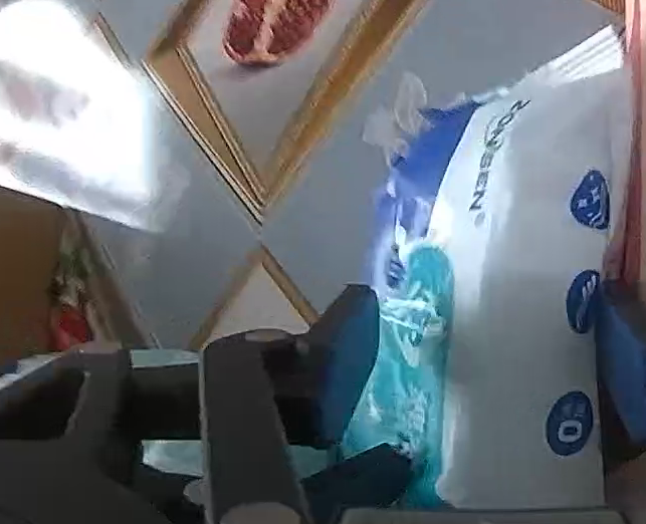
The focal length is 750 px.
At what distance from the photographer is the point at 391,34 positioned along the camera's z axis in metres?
0.253

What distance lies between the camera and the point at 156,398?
0.287ft

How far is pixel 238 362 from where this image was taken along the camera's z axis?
0.092m

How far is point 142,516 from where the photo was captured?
0.063 metres
